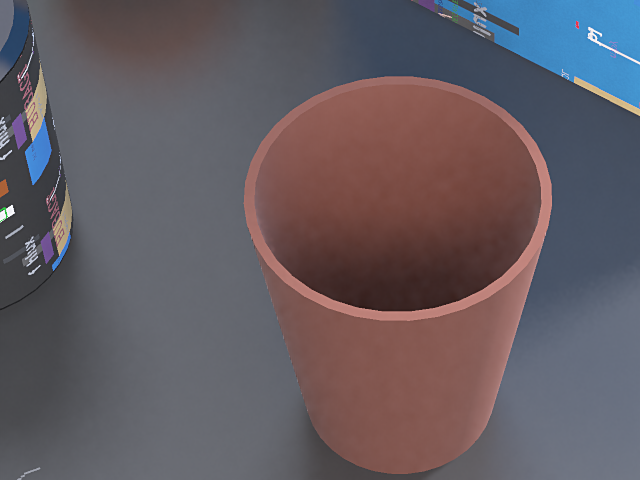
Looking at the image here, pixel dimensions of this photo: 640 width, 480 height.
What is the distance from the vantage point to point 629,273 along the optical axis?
0.703 meters

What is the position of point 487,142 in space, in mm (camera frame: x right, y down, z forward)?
(49, -29, 620)

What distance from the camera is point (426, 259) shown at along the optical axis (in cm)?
67.0

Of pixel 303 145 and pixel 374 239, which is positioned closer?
pixel 303 145

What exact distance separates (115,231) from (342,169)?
115 millimetres

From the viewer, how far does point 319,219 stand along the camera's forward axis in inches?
25.44

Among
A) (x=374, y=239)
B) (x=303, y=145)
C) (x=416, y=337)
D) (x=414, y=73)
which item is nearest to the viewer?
(x=416, y=337)

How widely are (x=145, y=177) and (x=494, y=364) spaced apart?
17.0cm

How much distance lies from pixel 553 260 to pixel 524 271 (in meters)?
0.130

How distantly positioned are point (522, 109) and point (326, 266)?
0.403 ft

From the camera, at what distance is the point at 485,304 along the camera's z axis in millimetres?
575

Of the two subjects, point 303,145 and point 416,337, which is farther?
point 303,145

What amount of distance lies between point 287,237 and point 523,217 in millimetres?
72

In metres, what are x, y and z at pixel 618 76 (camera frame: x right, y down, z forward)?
(0.104, -0.057, 0.734)

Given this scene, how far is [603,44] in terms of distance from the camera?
2.384 feet

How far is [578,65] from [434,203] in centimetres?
11.9

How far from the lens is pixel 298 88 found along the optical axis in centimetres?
75.6

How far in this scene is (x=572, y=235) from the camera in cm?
71.3

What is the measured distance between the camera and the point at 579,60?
2.432ft

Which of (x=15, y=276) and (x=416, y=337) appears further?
(x=15, y=276)

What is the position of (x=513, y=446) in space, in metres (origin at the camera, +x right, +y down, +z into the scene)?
(0.061, 0.065, 0.665)

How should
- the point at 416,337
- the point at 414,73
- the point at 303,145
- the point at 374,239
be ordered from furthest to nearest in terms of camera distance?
the point at 414,73
the point at 374,239
the point at 303,145
the point at 416,337

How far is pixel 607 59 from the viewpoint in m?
0.731
